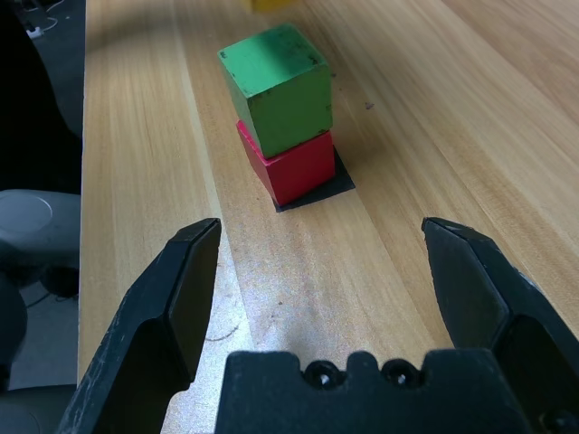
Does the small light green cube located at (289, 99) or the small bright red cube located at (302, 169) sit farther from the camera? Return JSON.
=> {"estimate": "small bright red cube"}
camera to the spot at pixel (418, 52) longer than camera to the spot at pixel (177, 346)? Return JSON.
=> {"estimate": true}
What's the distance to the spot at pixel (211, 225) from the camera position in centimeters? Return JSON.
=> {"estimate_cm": 11.7}
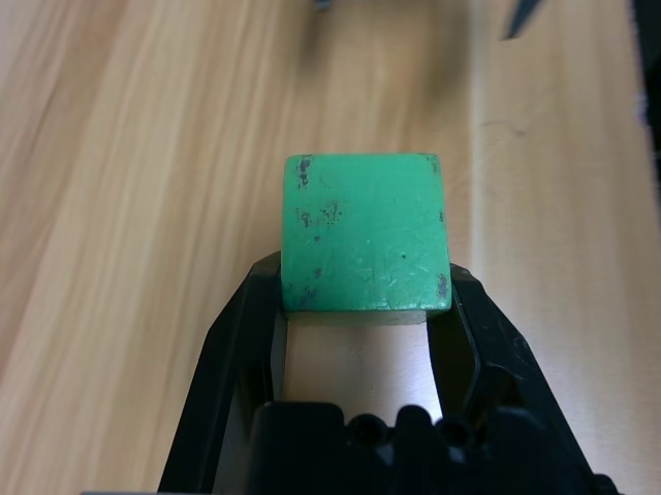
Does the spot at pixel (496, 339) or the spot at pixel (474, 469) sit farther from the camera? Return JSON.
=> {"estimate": "spot at pixel (496, 339)"}
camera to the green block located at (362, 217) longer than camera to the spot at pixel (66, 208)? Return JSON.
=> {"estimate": false}
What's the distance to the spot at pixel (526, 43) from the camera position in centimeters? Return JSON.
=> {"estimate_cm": 23.1}
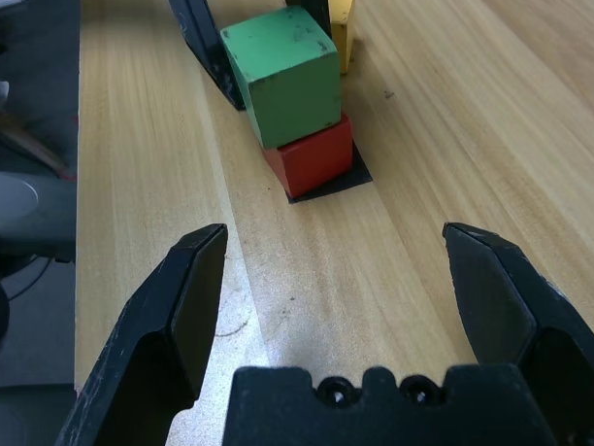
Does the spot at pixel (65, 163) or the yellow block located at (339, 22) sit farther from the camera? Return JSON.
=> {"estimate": "spot at pixel (65, 163)"}
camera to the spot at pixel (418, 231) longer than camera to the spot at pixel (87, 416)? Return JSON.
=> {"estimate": true}
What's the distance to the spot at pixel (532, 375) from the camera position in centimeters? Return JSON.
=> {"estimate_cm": 8.2}
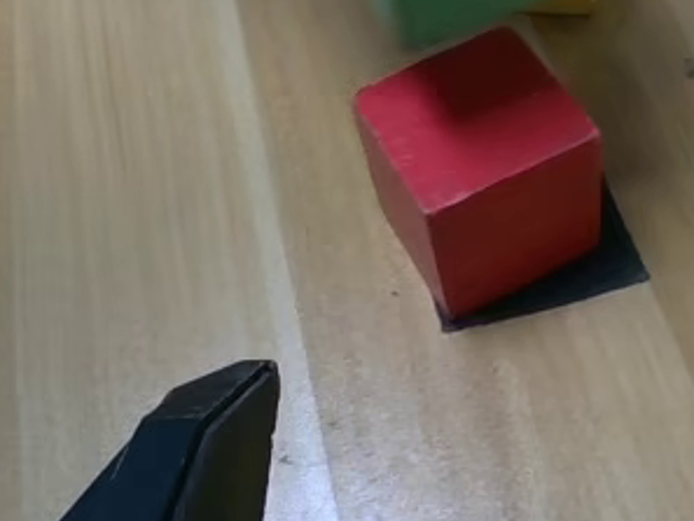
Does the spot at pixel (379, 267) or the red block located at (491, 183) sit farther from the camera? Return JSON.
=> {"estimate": "spot at pixel (379, 267)"}
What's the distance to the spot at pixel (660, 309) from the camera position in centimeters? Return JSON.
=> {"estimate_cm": 19.8}
